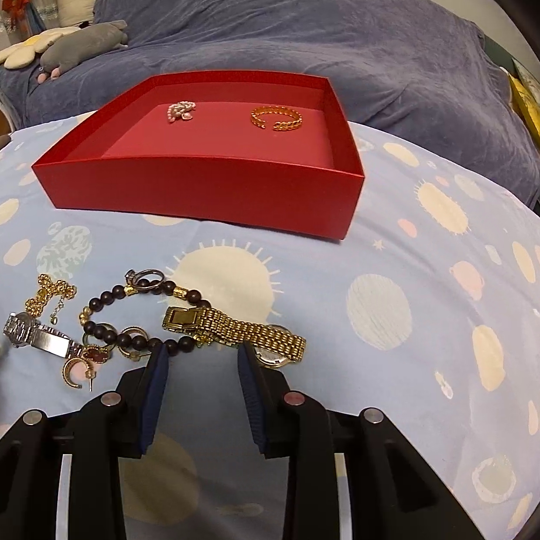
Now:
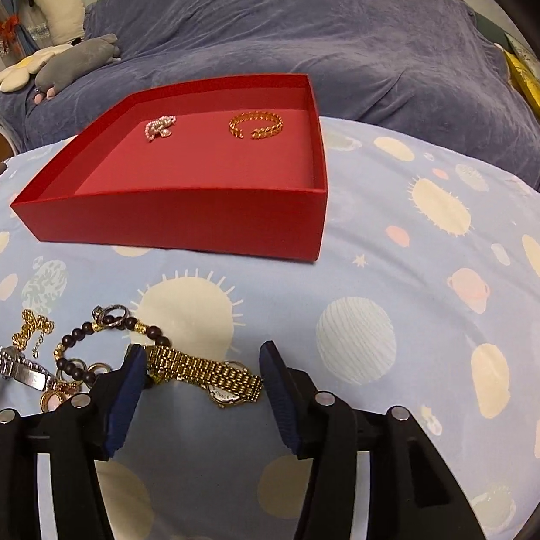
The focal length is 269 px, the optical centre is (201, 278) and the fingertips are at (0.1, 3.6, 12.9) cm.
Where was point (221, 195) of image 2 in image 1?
[259, 168]
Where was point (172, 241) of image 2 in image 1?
[206, 212]
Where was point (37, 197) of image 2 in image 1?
[61, 159]
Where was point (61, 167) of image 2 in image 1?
[84, 135]
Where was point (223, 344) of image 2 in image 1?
[264, 309]
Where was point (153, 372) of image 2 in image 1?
[197, 334]
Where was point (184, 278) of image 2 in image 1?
[221, 247]
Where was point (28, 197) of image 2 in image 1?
[51, 159]
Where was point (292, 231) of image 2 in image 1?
[324, 210]
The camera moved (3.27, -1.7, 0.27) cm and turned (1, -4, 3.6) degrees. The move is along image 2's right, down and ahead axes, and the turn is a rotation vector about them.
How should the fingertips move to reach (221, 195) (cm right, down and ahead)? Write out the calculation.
In image 1: (259, 168)
Lens distortion: too large to triangulate
Estimated depth ≈ 12.3 cm
Right of the camera = (x - centre x) * depth / focal length = (221 - 201) * 12.3 / 269 = 0.9 cm
Down from the camera = (y - centre y) * depth / focal length = (195 - 278) * 12.3 / 269 = -3.8 cm
Offset = (right, down, depth) - fingertips = (0.9, -3.8, 12.3) - (0.1, 3.6, 12.9) = (0.8, -7.4, -0.6) cm
Between the fingers? no
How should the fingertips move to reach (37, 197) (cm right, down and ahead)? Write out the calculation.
In image 1: (61, 159)
Lens distortion: too large to triangulate
Estimated depth ≈ 21.0 cm
Right of the camera ≈ -15.4 cm
Down from the camera ≈ -7.6 cm
Offset = (right, down, depth) - fingertips = (-15.4, -7.6, 21.0) - (0.1, 3.6, 12.9) = (-15.5, -11.2, 8.1) cm
Between the fingers? no
